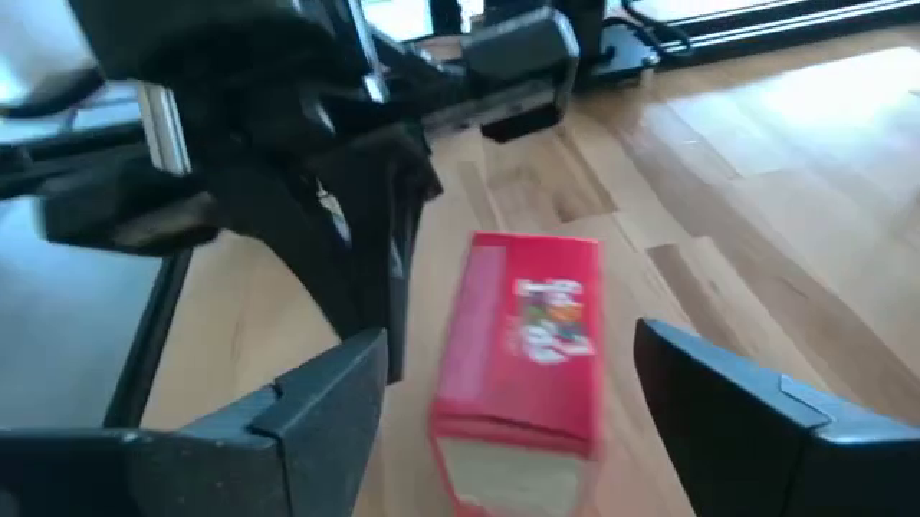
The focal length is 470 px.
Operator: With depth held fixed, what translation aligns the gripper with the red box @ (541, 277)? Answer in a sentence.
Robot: To line the gripper up with the red box, it should move 1.1 cm right and 0.1 cm up.
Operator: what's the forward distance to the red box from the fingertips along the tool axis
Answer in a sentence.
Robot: Depth-wise, along the approach, the red box lies in front of the fingers by 3.3 cm.
